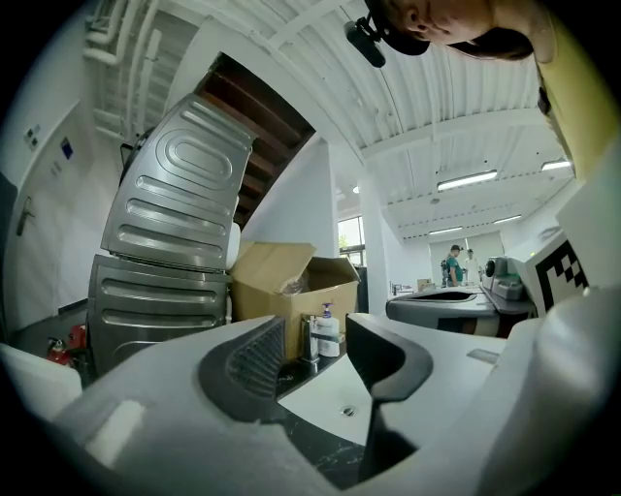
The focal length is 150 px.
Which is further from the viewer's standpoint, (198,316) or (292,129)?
(292,129)

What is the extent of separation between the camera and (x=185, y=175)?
0.431 meters

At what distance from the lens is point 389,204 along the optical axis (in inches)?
128.96

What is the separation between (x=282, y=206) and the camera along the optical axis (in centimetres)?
169.1

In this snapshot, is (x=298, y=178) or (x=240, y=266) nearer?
(x=240, y=266)

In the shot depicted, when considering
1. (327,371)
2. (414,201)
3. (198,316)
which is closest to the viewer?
(327,371)

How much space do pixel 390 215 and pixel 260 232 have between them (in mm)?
3341

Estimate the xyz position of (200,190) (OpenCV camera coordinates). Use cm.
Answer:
(-45.1, -22.5, 48.2)

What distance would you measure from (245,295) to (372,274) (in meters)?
1.540

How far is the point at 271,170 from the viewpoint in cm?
161.1

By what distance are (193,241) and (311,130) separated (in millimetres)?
1687

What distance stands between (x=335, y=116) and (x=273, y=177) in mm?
985

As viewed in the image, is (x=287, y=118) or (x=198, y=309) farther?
(x=287, y=118)

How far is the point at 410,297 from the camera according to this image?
0.135 metres

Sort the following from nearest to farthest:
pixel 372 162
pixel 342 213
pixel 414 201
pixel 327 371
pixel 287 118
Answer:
pixel 327 371 → pixel 287 118 → pixel 372 162 → pixel 414 201 → pixel 342 213

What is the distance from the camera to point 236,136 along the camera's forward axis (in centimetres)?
61.7

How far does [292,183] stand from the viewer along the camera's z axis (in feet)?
5.496

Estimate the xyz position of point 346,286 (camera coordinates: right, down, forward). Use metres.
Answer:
(0.173, 0.206, 0.722)

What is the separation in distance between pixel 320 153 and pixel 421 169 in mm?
1896

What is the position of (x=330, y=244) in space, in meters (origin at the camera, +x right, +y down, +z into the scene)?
(0.143, -0.013, 1.196)

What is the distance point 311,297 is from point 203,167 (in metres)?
0.702

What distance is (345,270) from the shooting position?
0.792 meters

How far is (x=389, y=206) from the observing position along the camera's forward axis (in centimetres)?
328.6
